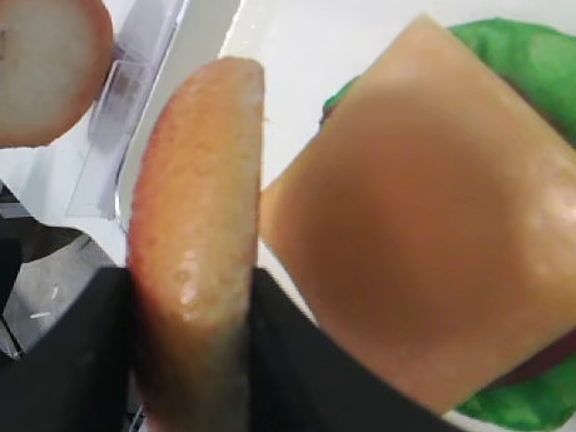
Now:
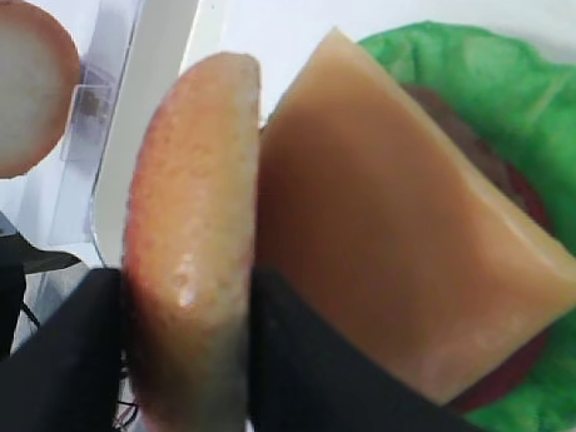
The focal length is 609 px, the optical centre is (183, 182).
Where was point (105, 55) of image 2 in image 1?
[140, 36]
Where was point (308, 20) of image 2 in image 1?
[361, 15]
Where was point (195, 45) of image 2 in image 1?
[239, 32]
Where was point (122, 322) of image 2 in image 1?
moved
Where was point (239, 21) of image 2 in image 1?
[288, 12]
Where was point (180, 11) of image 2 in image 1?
out of view
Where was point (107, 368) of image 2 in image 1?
on the gripper
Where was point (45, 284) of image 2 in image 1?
hidden
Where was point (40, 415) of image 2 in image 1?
on the gripper
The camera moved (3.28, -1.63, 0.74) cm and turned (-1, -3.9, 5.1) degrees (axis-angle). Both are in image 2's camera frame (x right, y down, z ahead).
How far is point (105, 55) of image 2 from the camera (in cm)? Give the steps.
In image 1: (140, 36)
Lens distortion: small
With the camera's turn undone = (140, 36) rotated by (1, 3.9, -5.1) degrees = (168, 28)
Disparity in x = 168 − 105 = 63 px
Pixels from centre = 168 − 183 = -15 px
Depth = (focal length × move right − pixels from centre × move ahead) ÷ disparity = (609 × 3.28 − (-15) × 0.74) ÷ 63 = (1997.52 − (-11.1)) ÷ 63 = 2008.62 ÷ 63 = 31.9 cm
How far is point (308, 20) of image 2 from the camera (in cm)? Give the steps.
In image 1: (361, 15)
Lens distortion: small
With the camera's turn undone = (361, 15) rotated by (1, 3.9, -5.1) degrees = (391, -18)
Disparity in x = 391 − 308 = 83 px
Pixels from centre = 391 − 183 = 208 px
Depth = (focal length × move right − pixels from centre × move ahead) ÷ disparity = (609 × 3.28 − 208 × 0.74) ÷ 83 = (1997.52 − 153.92) ÷ 83 = 1843.6 ÷ 83 = 22.2 cm
